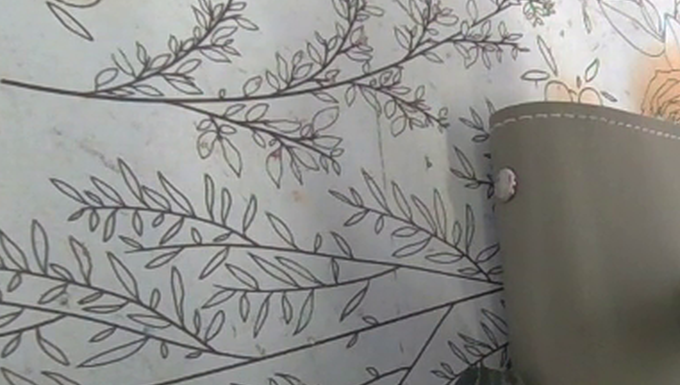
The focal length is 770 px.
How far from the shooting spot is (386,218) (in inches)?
5.82

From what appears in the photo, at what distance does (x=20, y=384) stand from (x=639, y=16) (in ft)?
0.546

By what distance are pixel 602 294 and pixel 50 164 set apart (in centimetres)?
9.8

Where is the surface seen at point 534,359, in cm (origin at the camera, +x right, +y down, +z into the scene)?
(3.7, 3.2, 14.2)

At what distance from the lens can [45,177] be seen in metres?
0.123

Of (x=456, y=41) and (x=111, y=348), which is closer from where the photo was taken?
(x=111, y=348)

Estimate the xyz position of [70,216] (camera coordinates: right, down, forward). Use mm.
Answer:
(-38, 4, 123)

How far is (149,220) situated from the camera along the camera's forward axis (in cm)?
12.8

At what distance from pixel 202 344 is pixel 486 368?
2.03 inches

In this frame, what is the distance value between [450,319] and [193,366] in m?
0.050

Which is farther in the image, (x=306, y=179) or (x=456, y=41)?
(x=456, y=41)

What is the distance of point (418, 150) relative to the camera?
6.09 inches

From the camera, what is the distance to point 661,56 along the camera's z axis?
0.200 metres

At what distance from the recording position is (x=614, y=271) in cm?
14.8

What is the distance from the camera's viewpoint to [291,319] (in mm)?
134

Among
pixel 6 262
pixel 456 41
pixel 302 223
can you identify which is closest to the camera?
pixel 6 262

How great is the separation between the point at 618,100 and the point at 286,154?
9.2 cm

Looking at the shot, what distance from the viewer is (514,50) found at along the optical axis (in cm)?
17.4

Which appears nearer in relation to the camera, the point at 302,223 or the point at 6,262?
the point at 6,262

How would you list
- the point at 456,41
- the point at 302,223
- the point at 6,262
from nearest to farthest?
1. the point at 6,262
2. the point at 302,223
3. the point at 456,41

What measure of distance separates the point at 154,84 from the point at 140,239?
0.026 meters

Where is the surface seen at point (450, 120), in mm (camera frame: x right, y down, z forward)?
(23, -15, 160)

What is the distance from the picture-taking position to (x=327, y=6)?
153mm
